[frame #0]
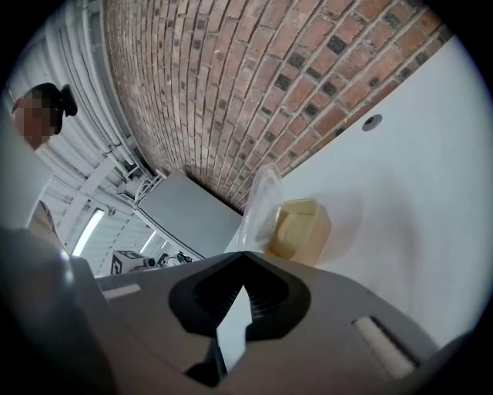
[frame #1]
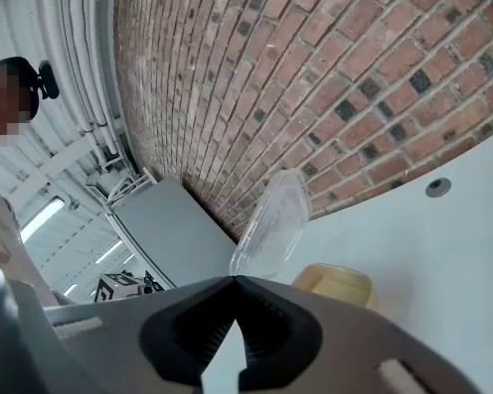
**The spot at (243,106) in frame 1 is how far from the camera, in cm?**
46.8 centimeters

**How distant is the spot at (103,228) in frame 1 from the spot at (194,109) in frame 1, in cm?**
409.9 centimeters

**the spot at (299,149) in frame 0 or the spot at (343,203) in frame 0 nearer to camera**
the spot at (343,203) in frame 0

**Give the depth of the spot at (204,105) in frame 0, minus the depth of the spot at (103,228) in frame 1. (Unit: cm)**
-235.9 centimeters

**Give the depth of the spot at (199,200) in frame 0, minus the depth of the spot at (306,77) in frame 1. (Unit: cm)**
70.2 centimeters

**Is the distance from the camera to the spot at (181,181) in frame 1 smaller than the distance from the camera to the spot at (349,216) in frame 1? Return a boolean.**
false

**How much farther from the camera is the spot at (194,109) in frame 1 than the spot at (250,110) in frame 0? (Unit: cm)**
23.5 centimeters

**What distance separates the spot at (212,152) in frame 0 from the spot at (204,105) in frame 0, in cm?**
29.0 centimeters

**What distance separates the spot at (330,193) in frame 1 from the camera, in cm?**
45.8 centimeters

